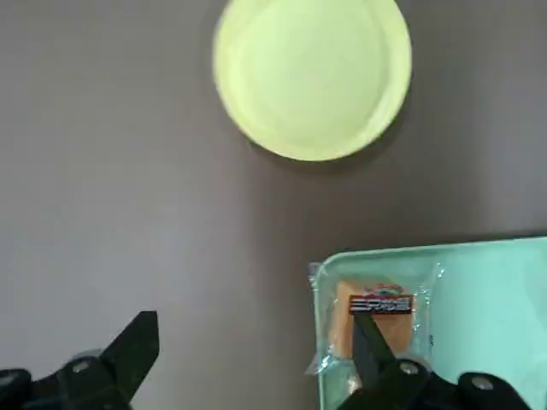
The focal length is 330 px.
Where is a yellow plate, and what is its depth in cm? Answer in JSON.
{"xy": [312, 77], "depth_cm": 32.9}
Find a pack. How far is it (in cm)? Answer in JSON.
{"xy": [396, 329], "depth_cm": 31.4}
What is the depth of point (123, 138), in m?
0.33
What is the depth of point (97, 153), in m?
0.33
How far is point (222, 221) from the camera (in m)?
0.34
